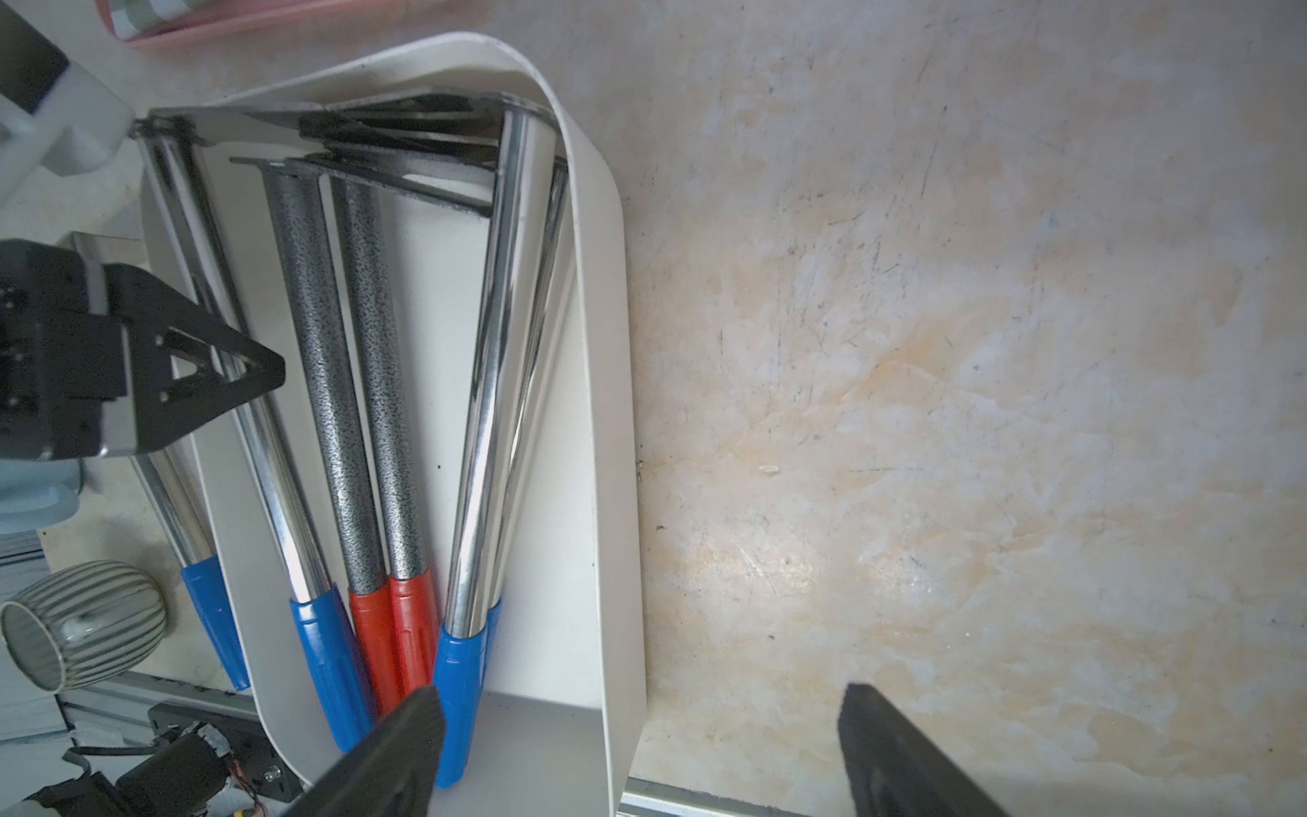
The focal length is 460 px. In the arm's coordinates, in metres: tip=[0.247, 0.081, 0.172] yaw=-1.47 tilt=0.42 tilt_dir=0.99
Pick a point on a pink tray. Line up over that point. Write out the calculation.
Pink tray: at (201, 26)
Where the gripper would land: (747, 469)
Error right in the picture ≈ -0.347 m
Error up in the picture ≈ 0.240 m
Picture right, in the arm's axes = (cos(yaw), sin(yaw)) = (cos(-1.47), sin(-1.47)) = (0.101, -0.995)
Picture up, in the arm's axes = (-sin(yaw), cos(yaw)) = (0.995, 0.101)
Move = error right × picture right + error up × picture up = -0.347 × (0.101, -0.995) + 0.240 × (0.995, 0.101) = (0.204, 0.370) m
Target = tip + move = (0.247, 0.081) + (0.204, 0.370) = (0.451, 0.451) m
Length of the move = √(0.204² + 0.370²) = 0.423 m
Lined up before moving (within 0.02 m)? 0.423 ≥ 0.02, so no
